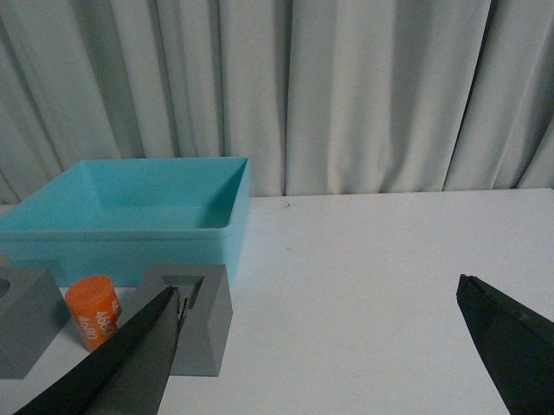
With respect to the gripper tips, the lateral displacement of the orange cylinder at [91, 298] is 8.0 in to the left.
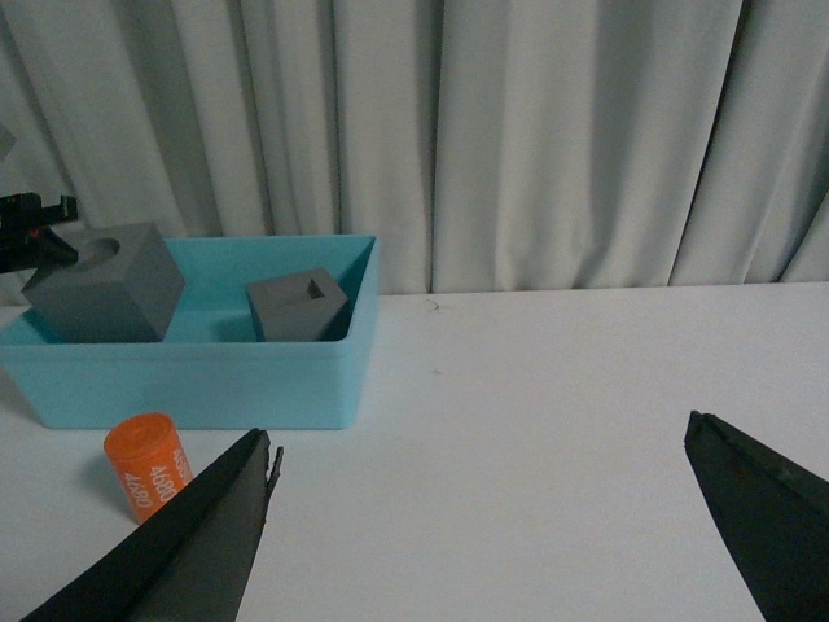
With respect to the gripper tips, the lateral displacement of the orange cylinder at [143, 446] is 7.8 in to the left.
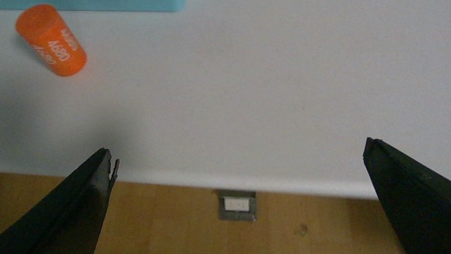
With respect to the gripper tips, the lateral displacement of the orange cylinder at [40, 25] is 7.0 in to the left.
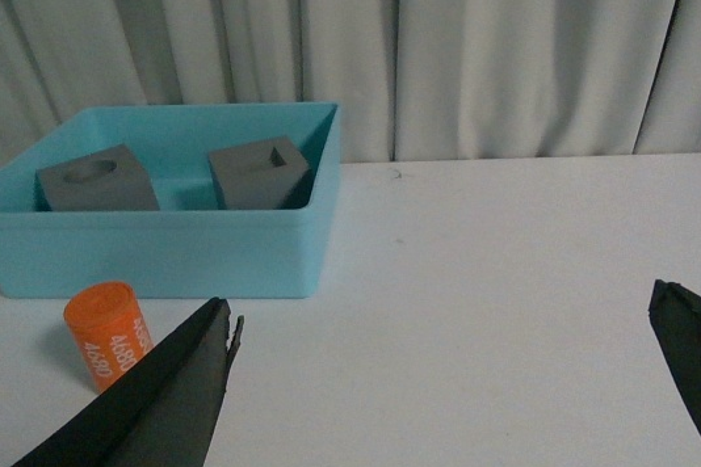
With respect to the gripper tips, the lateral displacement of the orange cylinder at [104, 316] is 7.8 in to the left.
